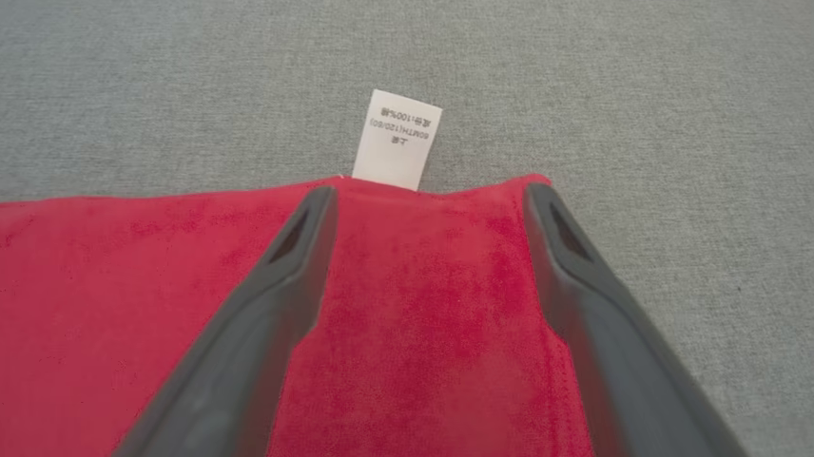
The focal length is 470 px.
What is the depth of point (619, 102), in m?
0.219
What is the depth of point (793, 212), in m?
0.195
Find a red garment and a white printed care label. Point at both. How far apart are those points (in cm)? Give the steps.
Red garment: pixel (25, 309), depth ≈ 14.9 cm
White printed care label: pixel (401, 119), depth ≈ 16.3 cm
Offset in the image plane ≈ 13.9 cm
Depth offset = 16.3 − 14.9 = 1.4 cm
Distance = √(offset in the image plane² + depth offset²) = √(13.9² + 1.4²) = 14.0 cm
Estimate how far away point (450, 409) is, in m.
0.139
